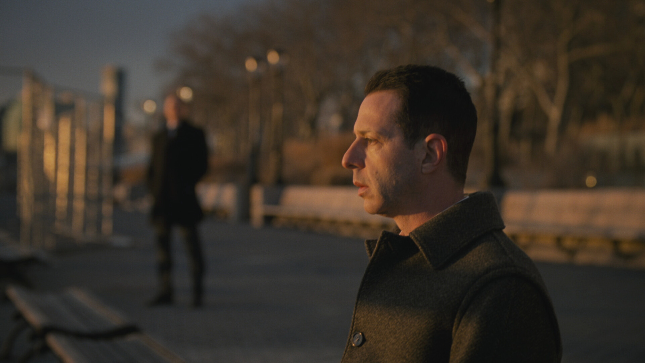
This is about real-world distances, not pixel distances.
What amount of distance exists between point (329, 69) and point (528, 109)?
37.3 feet

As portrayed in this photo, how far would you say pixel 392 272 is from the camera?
4.91ft

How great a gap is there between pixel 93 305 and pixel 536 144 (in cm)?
3112

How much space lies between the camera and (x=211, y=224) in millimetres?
19328

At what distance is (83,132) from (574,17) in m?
18.3

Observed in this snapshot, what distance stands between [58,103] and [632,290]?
8.47m

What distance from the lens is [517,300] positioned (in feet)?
4.07

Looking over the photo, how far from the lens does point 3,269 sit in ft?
25.2

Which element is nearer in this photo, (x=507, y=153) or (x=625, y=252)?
(x=625, y=252)

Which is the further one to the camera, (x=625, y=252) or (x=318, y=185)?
(x=318, y=185)

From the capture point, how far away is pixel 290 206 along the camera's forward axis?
18.6 meters

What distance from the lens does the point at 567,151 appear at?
19859 millimetres

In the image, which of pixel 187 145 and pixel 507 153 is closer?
pixel 187 145

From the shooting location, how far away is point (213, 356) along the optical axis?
481 cm

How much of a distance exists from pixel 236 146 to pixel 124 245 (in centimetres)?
4282

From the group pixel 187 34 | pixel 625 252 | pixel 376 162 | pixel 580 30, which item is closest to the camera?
pixel 376 162

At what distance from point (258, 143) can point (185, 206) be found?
697 inches

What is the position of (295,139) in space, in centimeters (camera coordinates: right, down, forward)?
(-157, -247, 4131)

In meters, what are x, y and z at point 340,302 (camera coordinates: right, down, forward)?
(0.18, 1.19, 6.91)

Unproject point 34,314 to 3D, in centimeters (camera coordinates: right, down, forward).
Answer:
(-164, 76, 400)

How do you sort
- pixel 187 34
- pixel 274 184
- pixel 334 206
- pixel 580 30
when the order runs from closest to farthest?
pixel 334 206 → pixel 274 184 → pixel 580 30 → pixel 187 34

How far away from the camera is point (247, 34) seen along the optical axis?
146 feet

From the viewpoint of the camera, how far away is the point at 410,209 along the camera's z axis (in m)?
1.54
